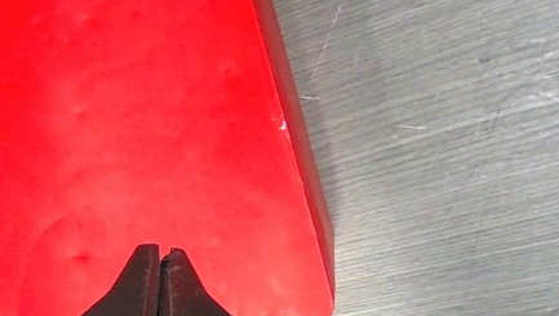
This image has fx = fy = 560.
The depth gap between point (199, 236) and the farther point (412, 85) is 5 cm.
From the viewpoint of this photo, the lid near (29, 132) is 22 cm away.
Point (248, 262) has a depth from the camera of 22 cm.
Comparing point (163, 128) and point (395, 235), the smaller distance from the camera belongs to point (163, 128).
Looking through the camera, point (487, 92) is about 27 cm away.
